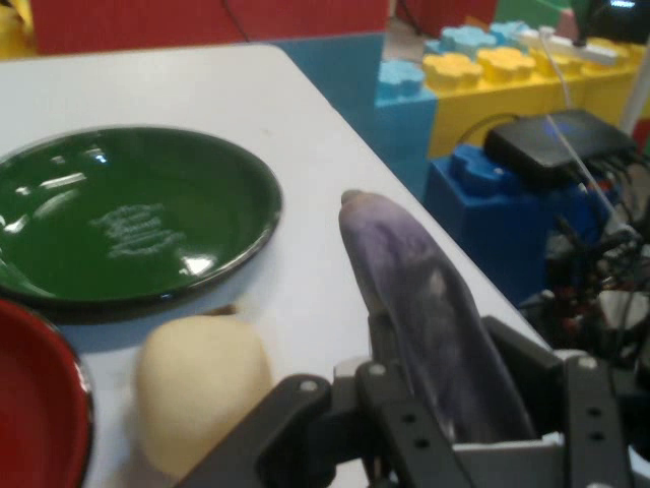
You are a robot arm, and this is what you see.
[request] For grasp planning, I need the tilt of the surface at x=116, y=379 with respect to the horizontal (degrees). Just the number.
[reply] 0
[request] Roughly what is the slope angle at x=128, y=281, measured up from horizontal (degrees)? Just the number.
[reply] 1
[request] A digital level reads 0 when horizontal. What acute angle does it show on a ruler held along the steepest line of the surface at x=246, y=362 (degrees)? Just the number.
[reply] 25
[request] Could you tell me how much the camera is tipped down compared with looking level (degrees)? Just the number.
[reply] 37
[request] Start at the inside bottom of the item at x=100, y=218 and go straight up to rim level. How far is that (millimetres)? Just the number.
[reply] 30
